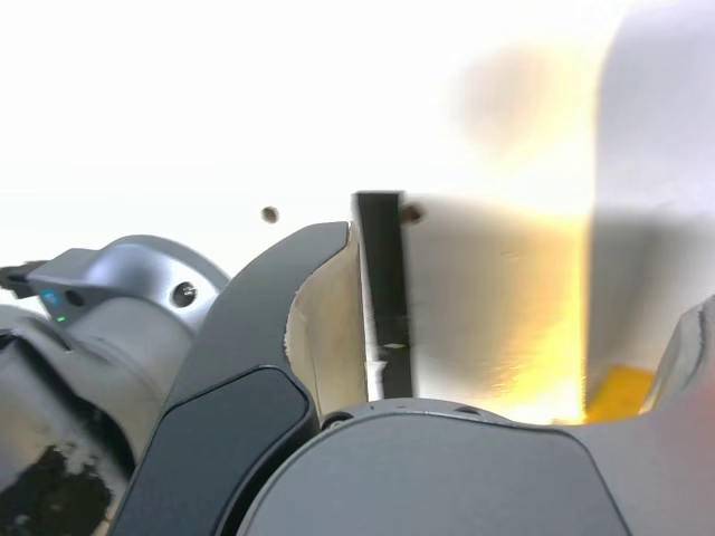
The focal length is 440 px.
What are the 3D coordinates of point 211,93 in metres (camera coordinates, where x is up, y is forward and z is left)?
(0.070, 0.174, 0.057)

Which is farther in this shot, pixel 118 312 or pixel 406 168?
pixel 118 312

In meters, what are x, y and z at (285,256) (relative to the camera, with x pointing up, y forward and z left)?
(0.003, 0.100, 0.016)

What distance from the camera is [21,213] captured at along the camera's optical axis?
0.791 feet

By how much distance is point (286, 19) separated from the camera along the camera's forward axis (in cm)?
15.2

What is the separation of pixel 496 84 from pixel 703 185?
7.7cm

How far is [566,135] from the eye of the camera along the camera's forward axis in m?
0.147

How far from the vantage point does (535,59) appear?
13.8cm

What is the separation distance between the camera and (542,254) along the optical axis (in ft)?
0.564

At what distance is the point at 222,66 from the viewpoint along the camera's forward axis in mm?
167

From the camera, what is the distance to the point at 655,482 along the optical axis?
5.0 centimetres

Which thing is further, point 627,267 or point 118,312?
point 118,312

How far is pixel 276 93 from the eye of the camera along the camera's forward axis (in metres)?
0.167

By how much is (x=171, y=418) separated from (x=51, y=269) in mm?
207

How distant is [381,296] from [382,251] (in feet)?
0.080

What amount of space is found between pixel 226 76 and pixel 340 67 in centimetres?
4.7

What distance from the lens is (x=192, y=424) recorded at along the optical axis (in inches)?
2.64

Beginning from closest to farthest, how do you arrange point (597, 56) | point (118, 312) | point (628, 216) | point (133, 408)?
point (597, 56) → point (628, 216) → point (133, 408) → point (118, 312)

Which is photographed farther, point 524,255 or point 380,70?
point 524,255

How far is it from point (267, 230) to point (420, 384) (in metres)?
0.112

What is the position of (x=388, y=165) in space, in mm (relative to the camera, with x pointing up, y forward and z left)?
(40, 170, -13)

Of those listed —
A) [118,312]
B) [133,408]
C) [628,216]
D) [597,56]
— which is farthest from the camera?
[118,312]

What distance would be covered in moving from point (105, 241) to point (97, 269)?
0.070 feet
